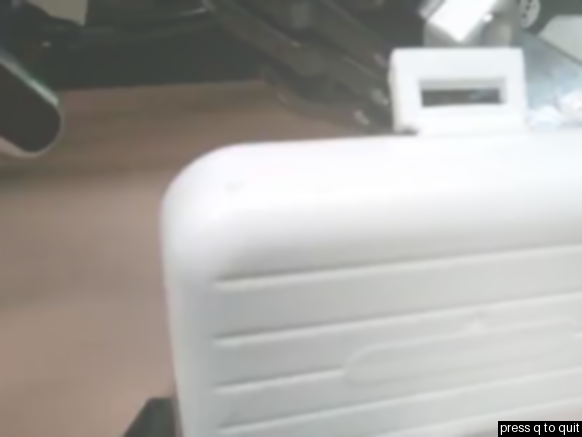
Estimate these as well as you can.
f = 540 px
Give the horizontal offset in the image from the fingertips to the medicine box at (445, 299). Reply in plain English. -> About 3.5 centimetres to the right, I think.
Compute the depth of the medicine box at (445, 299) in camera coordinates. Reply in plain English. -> I'd estimate 9.1 centimetres.
